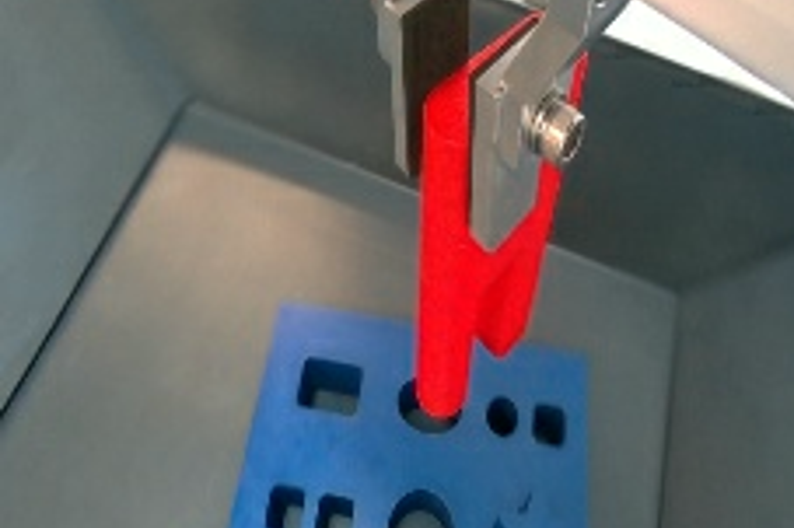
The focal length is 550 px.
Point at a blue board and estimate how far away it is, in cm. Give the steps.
Location: (337, 463)
Edge pixels: (232, 517), (585, 517)
Span in the image = 585 − 232 = 353 px
Real span ≈ 23.0 cm
Depth = focal length × real span ÷ span in the image = 550 × 23.0 ÷ 353 = 35.8 cm
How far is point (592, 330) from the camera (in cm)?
46.6
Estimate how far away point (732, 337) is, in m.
0.424
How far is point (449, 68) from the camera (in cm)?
14.2
